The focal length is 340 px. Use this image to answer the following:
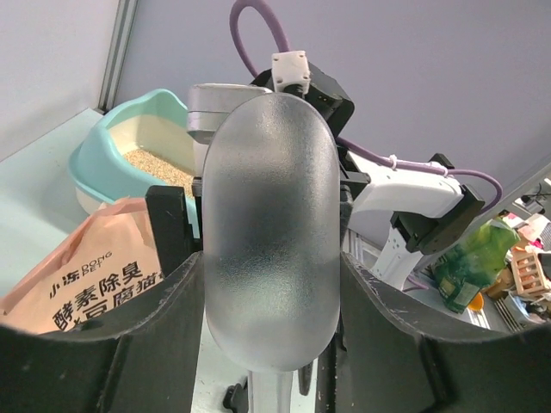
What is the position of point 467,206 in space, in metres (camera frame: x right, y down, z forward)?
(0.237, -0.004, 0.424)

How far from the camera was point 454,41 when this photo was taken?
0.695 m

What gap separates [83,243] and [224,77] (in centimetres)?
61.8

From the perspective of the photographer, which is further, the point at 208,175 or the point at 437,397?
the point at 208,175

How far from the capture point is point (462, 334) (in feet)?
0.152

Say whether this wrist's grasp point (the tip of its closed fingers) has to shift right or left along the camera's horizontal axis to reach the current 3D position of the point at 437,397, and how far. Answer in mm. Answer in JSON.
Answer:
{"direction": "right", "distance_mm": 30}

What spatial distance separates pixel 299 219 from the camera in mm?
116

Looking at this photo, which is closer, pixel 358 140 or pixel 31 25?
pixel 31 25

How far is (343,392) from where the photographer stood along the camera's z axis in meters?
0.647

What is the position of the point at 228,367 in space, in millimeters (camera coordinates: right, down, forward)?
(-89, 268, 569)

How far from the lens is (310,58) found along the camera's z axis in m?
0.753

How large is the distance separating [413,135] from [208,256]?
0.807m

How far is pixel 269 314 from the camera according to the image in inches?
4.68

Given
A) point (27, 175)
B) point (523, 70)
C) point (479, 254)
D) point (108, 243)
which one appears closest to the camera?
point (108, 243)

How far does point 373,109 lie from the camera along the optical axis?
804 mm

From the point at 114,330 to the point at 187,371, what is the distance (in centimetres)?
4.4

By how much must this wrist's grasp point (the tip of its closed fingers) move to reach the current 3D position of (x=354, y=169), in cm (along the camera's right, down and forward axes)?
(7.7, -6.0, 19.2)

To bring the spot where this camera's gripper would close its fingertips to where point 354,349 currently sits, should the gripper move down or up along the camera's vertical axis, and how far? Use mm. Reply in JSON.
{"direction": "down", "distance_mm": 29}

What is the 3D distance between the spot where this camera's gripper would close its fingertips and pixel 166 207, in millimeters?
81

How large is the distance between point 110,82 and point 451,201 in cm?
82.9

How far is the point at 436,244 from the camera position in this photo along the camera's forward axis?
0.484 meters

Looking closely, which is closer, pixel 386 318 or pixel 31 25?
pixel 386 318

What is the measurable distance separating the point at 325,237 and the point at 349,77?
731 millimetres

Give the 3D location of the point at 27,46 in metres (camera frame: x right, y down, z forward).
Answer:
(-0.411, -0.266, 0.535)

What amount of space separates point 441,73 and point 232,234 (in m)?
0.783

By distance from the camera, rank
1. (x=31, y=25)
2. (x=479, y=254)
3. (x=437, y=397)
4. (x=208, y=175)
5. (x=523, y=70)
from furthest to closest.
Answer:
(x=479, y=254) > (x=523, y=70) > (x=31, y=25) > (x=208, y=175) > (x=437, y=397)

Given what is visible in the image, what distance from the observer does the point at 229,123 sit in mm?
118
